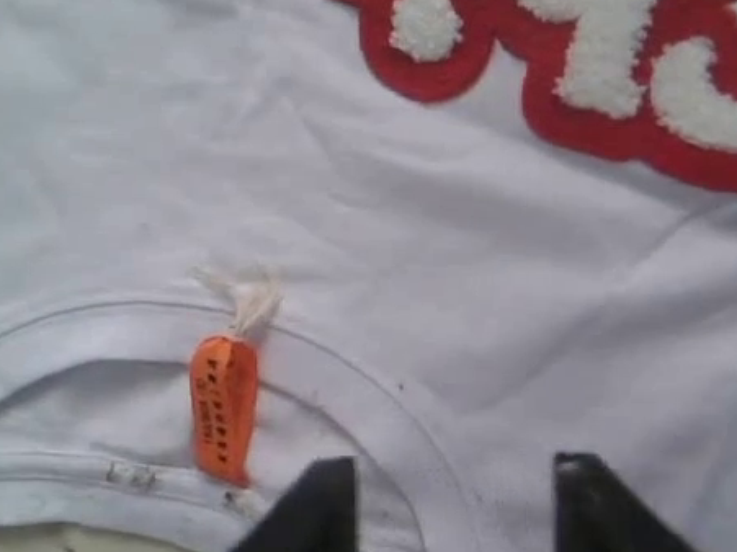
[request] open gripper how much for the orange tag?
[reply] 18 millimeters
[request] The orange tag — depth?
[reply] 235 millimeters
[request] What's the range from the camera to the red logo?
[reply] 225 millimeters
